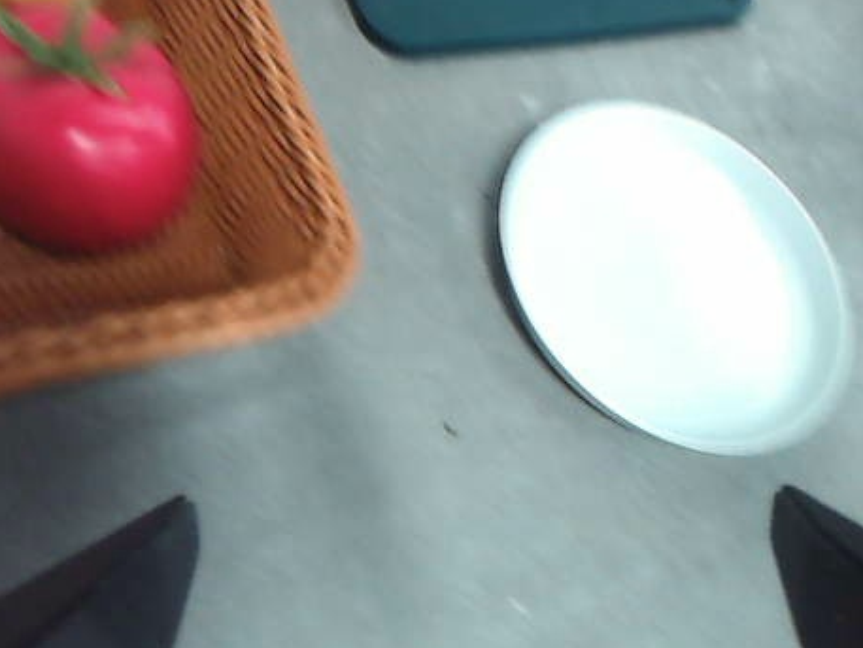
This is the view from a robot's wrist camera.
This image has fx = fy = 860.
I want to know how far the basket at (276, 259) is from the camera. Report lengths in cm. Roughly 31.9 centimetres.
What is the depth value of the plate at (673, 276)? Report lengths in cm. Close to 43.0 centimetres.
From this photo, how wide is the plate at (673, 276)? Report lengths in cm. It's about 19.8 centimetres across.
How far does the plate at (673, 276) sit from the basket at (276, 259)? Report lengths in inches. Estimated: 8.0 inches.
